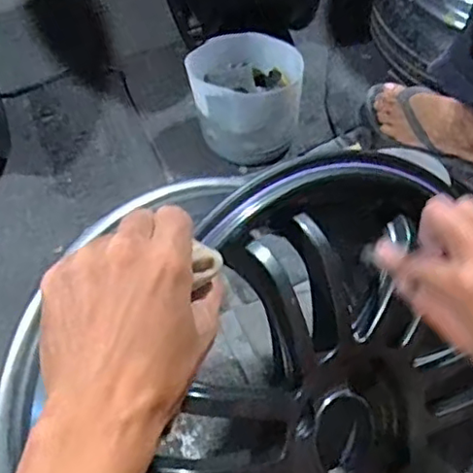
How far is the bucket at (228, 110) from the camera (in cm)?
99.6
